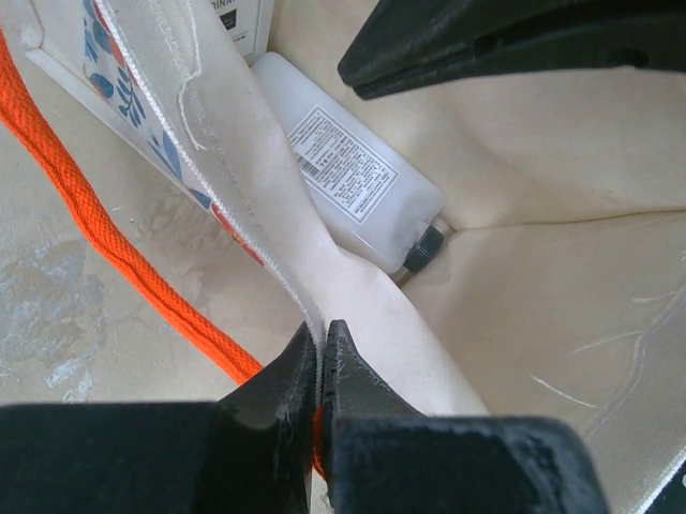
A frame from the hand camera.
In terms of distance to the camera, between pixel [461, 154] and pixel [177, 55] the larger belongs to pixel [461, 154].
Pixel [372, 169] lies at roughly 0.284 m from the camera.
The straight-line distance between pixel [177, 55] and pixel [436, 220] is 0.229 m.
Between pixel [543, 376] and pixel [436, 220], the nearer to the camera turns out to be pixel [543, 376].
Measured from the camera, pixel [329, 116] is 0.283 m away.
Seen from the camera, pixel [274, 31] lies at a depth of 0.280 m.
The distance of pixel [461, 154] from pixel [329, 116] is about 0.092 m.
